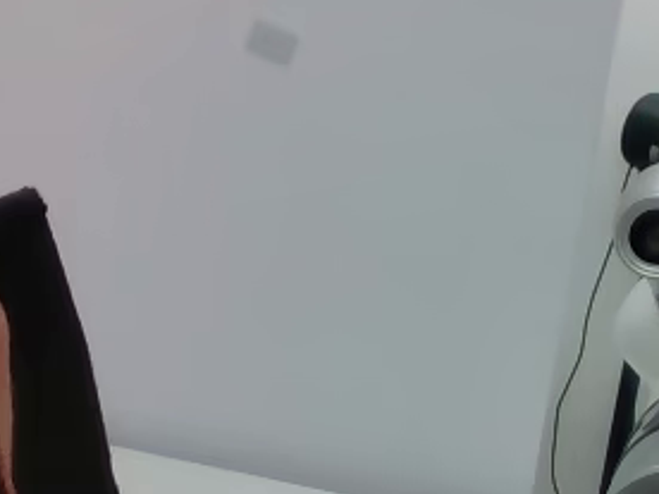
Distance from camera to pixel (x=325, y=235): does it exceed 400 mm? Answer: yes
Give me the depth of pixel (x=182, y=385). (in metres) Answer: About 0.912 m.
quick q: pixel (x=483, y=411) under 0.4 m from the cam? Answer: no
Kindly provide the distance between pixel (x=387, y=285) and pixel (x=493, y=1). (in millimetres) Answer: 174 mm or so.
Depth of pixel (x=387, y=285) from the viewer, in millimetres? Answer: Its depth is about 871 mm.
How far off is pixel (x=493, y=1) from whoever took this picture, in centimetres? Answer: 84.2 cm, roughly.
